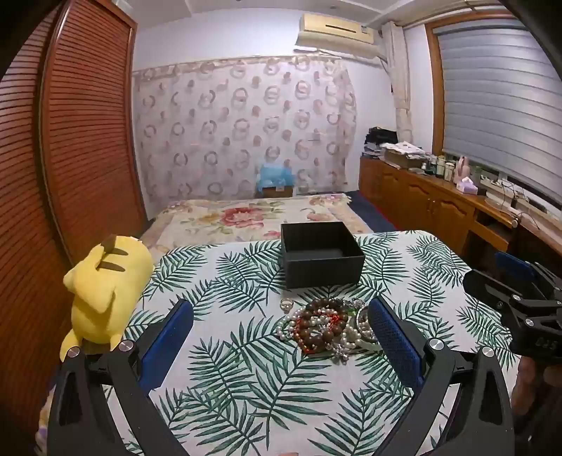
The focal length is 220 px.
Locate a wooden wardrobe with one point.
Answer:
(70, 140)

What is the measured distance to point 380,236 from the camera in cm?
48.2

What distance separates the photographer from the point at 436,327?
246 millimetres

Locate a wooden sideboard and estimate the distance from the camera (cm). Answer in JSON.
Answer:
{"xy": [439, 199], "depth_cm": 122.5}

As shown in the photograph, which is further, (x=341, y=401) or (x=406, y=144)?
(x=406, y=144)

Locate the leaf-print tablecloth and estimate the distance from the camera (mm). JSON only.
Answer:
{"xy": [246, 368], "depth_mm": 223}

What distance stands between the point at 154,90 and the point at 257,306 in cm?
234.6

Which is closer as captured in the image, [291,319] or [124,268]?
[291,319]

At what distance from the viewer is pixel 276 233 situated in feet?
3.618

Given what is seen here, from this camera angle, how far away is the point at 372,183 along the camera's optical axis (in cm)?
209.1

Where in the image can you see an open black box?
(321, 254)

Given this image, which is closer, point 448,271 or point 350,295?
point 350,295

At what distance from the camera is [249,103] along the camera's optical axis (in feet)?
5.914

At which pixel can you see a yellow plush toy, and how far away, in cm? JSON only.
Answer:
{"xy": [101, 287], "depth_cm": 39.9}

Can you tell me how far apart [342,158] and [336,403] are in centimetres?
234.0

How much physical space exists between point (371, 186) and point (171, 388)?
2346 millimetres

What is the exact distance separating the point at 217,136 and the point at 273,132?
561 mm

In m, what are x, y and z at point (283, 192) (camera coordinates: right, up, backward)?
(0.028, 0.442, -2.035)

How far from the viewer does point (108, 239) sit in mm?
528

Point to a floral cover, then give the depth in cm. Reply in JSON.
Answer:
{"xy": [253, 218], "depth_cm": 128.4}

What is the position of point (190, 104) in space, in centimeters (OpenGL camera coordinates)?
(-88.5, 132.2, -167.8)

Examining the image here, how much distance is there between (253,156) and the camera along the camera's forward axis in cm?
207.5

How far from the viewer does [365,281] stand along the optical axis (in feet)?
1.162
